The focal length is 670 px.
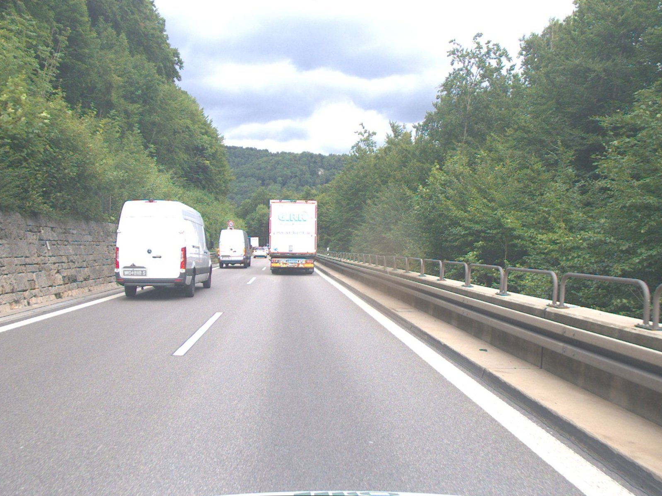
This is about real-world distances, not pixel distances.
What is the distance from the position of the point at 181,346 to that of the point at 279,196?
83.7 feet

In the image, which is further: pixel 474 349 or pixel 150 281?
pixel 150 281

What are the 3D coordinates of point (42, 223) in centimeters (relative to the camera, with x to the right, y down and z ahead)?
(-787, -62, 1799)

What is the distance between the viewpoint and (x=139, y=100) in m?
73.9

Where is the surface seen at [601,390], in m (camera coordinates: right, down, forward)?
(2.65, 1.33, 6.62)

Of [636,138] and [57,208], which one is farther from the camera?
[57,208]

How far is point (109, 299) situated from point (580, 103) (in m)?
24.4

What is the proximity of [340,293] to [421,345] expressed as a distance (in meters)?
11.7

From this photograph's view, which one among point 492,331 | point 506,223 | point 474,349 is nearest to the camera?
point 474,349

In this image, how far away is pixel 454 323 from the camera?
1236cm

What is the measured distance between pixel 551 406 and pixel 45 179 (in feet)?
52.6

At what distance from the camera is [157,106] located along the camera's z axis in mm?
76825

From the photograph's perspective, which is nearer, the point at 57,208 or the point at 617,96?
the point at 57,208

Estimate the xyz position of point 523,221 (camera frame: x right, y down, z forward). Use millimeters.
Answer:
(7287, -968, 25524)

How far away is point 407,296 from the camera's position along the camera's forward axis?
1726cm

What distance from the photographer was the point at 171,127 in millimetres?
77126

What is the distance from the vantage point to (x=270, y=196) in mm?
35046

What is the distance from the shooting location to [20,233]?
16.3 metres

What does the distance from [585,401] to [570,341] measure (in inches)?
37.9

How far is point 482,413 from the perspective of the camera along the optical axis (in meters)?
6.35

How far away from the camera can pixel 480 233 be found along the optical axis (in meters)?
27.6

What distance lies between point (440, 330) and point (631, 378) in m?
5.89

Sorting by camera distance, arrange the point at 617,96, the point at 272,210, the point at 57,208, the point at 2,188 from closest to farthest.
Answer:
the point at 2,188 → the point at 57,208 → the point at 617,96 → the point at 272,210
